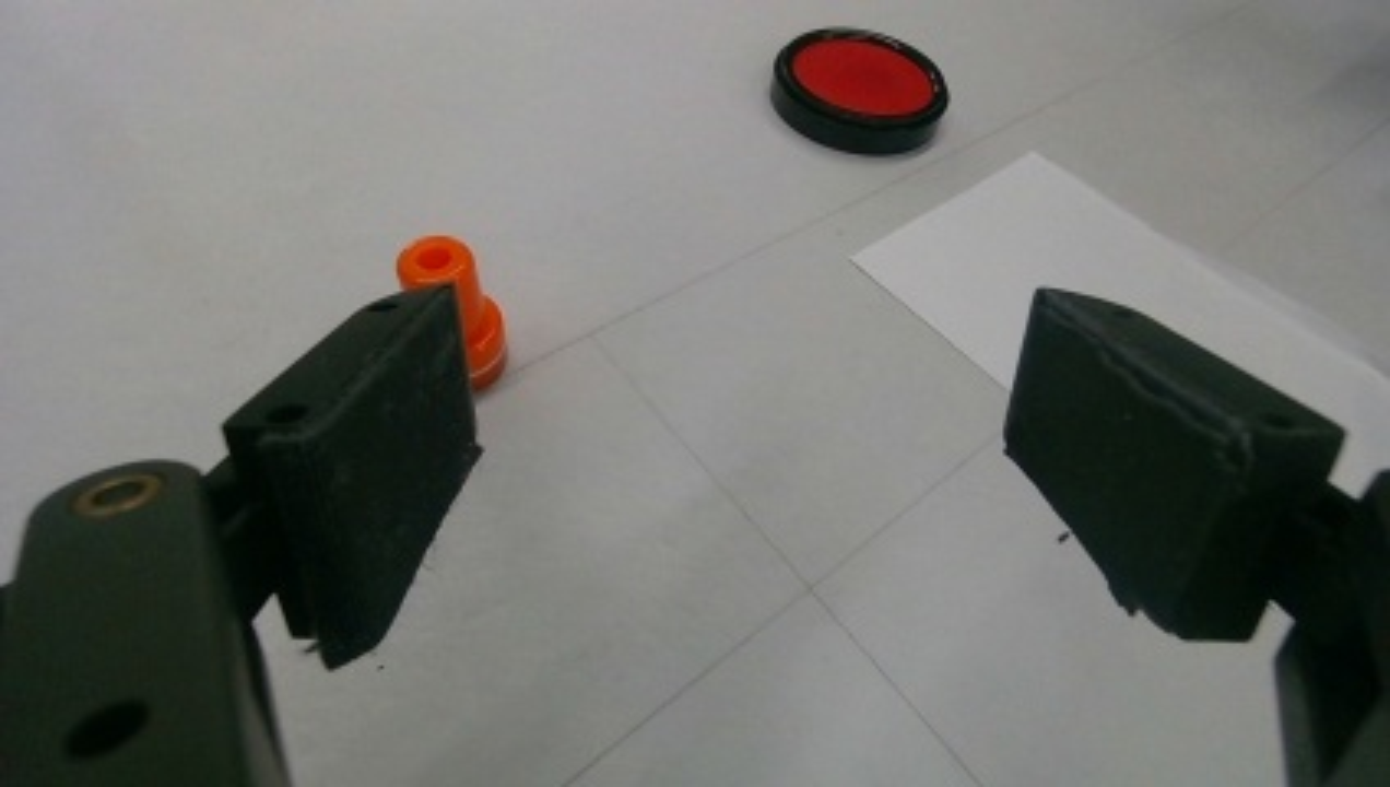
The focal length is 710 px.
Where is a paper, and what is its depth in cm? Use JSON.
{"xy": [1031, 234], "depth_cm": 24.8}
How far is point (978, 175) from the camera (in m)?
0.266
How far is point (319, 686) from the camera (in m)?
0.139
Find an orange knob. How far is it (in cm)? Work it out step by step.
Location: (437, 263)
Edge pixels: (417, 240), (504, 367)
Size in pixels = √((504 - 417)² + (367 - 240)²) = 154 px
Physical size ≈ 3.8 cm
Distance from the camera = focal length × physical size / size in pixels = 710 × 3.8 / 154 = 17.5 cm
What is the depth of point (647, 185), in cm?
24.1
